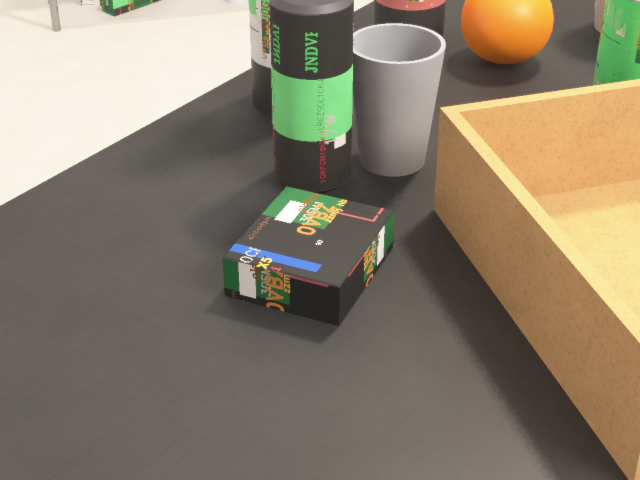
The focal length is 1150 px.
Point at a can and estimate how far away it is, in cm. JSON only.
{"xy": [312, 92], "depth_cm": 72.9}
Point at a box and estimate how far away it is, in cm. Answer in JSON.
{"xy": [309, 255], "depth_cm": 66.4}
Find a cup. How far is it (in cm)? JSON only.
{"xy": [395, 95], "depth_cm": 75.2}
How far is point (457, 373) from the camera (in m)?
0.620
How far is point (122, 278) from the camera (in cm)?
69.4
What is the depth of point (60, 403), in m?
0.601
